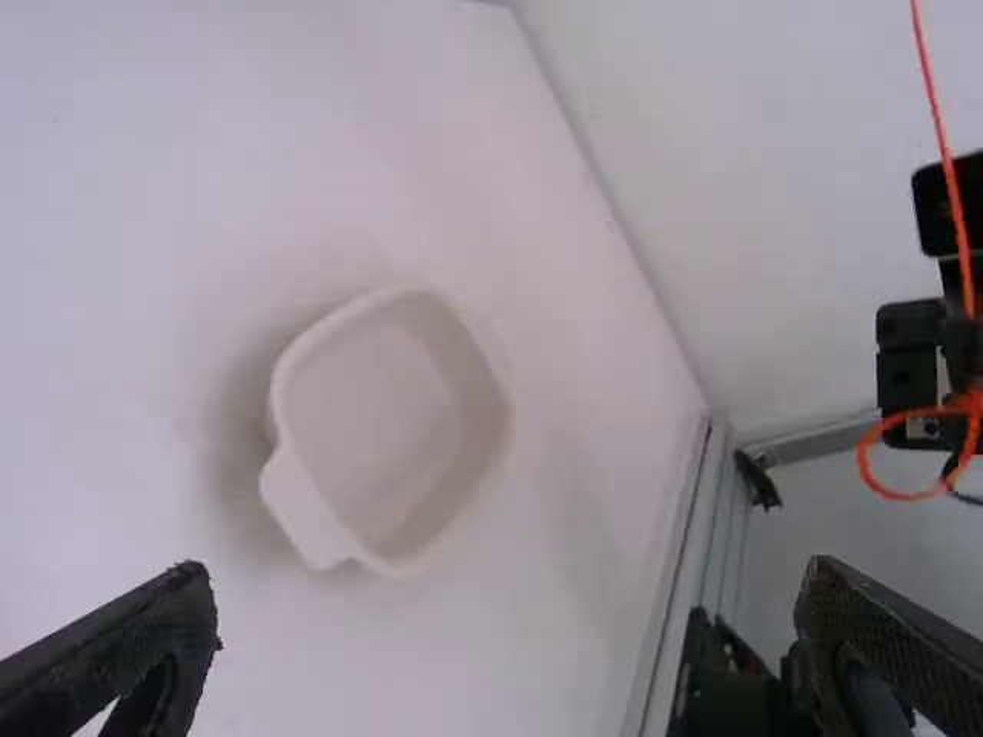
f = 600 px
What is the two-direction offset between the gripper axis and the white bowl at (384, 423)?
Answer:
left by 3.1 inches, then down by 5.0 inches
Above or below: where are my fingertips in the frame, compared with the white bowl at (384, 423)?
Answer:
below
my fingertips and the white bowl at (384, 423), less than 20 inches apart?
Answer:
yes
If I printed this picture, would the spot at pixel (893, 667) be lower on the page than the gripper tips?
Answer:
yes
